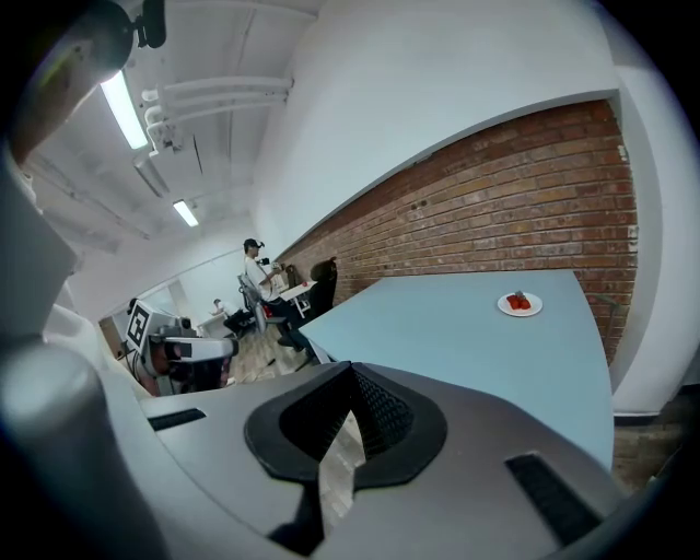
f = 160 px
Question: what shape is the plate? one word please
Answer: round

Question: The spot at (x=302, y=252) further away than the person @ (x=258, y=275)?
Answer: Yes

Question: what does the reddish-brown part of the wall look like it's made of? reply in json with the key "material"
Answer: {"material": "brick"}

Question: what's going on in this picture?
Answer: a fisheye view past a gripper shows a light blue table with a white plate of something red on it, in a room with people sitting in the background.

